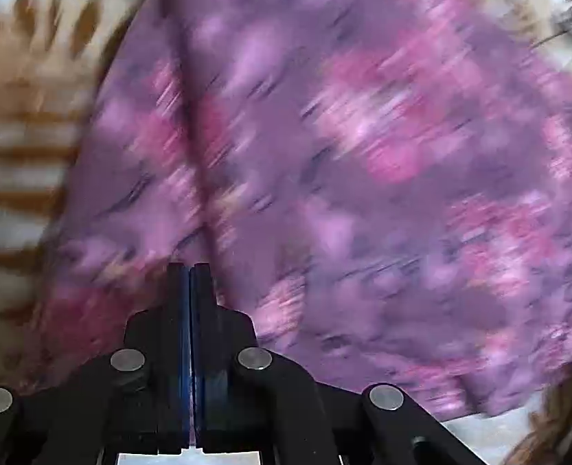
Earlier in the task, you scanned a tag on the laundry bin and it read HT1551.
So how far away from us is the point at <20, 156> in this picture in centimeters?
11.9
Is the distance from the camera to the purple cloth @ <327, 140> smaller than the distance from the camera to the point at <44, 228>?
No.
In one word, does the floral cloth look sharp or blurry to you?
Blurry
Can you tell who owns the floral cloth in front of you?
No, the photo can't show that.
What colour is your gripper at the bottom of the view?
Mostly black
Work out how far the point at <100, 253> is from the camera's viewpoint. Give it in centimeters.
11.2
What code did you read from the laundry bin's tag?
HT1551
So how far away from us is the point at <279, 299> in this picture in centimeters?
13.6
